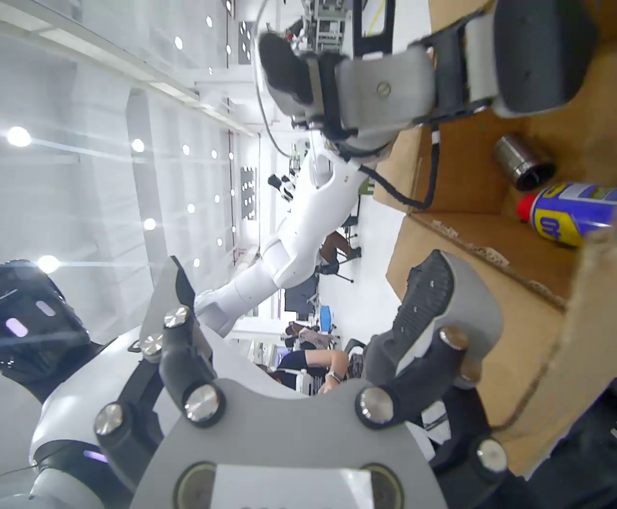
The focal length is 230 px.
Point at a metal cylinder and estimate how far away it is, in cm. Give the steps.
Pixel: (523, 160)
Opposite edges: (509, 180), (531, 151)
Size in the image = √((531 - 509)² + (180 - 151)²) = 36 px
Real size ≈ 4.5 cm
Depth = focal length × real size / size in the image = 230 × 4.5 / 36 = 28.8 cm
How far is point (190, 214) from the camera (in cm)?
568.3
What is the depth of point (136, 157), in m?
4.455
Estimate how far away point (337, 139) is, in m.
0.146
